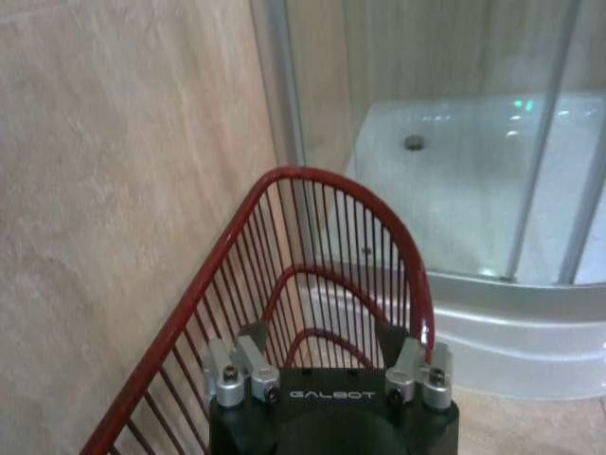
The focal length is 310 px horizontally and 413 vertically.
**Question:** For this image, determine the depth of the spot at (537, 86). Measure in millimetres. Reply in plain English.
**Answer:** 349 millimetres.

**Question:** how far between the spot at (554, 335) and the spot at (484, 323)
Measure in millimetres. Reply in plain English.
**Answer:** ~92 millimetres

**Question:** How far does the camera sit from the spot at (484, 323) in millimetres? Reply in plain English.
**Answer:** It's about 472 millimetres away.

